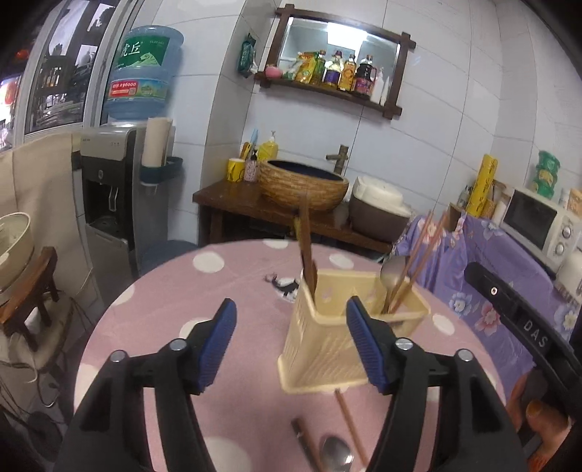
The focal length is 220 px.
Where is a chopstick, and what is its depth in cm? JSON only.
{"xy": [340, 399], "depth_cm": 24.0}
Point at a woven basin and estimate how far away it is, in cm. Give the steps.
Position in the image: (283, 180)
Opposite edges: (259, 176), (343, 197)
Size in the image = √((343 − 259)² + (197 − 176)²) = 87 px
True size ≈ 33.7 cm
Distance = focal length × true size ÷ size in the image = 220 × 33.7 ÷ 87 = 85.2 cm
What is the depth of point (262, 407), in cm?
21.6
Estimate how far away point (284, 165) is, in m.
1.024
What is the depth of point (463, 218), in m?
0.922
